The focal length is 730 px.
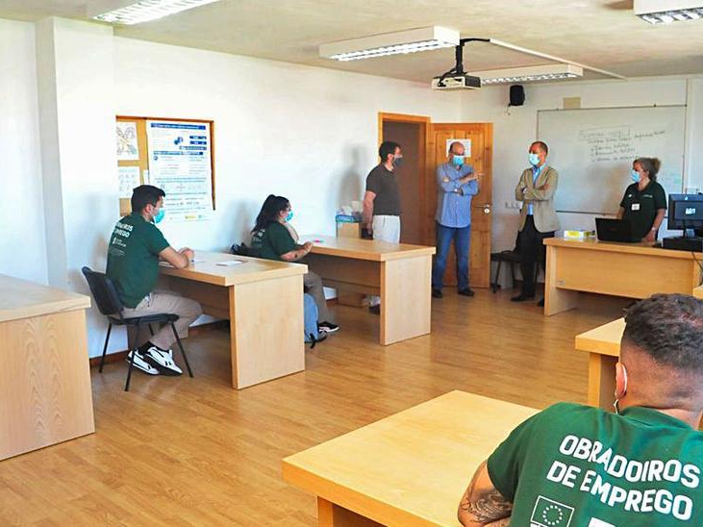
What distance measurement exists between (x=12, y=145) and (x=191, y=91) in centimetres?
148

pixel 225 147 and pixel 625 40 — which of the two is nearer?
pixel 625 40

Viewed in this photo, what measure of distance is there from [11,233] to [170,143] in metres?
1.40

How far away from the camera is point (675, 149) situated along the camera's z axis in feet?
23.6

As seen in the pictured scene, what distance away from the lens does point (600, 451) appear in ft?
3.65

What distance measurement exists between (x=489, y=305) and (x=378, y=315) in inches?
47.3

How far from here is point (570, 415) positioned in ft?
3.90

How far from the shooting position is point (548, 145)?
8.14m

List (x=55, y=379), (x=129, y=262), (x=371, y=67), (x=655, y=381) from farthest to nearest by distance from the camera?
(x=371, y=67), (x=129, y=262), (x=55, y=379), (x=655, y=381)

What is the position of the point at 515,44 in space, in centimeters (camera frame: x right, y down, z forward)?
(123, -163, 536)

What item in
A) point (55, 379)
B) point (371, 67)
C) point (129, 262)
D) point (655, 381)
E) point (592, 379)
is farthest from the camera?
point (371, 67)

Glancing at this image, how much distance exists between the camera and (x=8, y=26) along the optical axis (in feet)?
16.6

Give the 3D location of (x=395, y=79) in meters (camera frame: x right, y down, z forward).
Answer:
(0.48, -1.97, 7.84)

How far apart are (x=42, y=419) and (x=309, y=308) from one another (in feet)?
7.48

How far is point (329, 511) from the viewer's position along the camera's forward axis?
1.91m

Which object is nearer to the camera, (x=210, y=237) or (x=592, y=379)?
(x=592, y=379)

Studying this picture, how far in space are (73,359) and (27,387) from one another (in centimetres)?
25

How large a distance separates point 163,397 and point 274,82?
10.5 feet

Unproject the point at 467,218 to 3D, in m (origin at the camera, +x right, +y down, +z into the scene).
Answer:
(1.25, -0.48, 7.76)

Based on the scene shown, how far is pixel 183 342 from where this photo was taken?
605cm

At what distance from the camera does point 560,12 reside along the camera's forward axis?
4.22 meters

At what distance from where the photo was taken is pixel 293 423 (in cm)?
415

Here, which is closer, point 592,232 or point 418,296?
point 418,296
